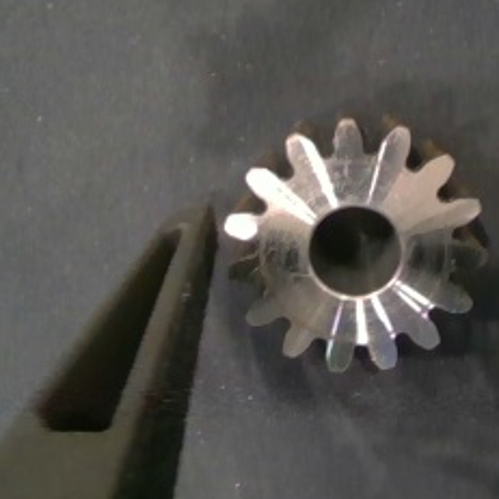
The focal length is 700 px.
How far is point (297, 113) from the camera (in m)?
0.135
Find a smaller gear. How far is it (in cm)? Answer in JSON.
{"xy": [361, 251], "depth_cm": 12.6}
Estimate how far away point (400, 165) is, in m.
0.118
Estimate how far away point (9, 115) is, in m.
0.135
